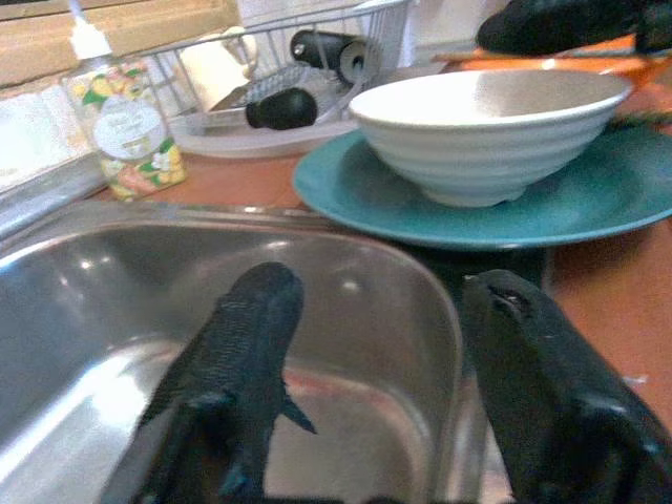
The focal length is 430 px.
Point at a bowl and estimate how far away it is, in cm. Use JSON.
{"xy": [483, 126], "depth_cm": 18.7}
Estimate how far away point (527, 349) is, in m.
0.07
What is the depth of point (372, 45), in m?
0.56
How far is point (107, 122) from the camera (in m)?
0.38
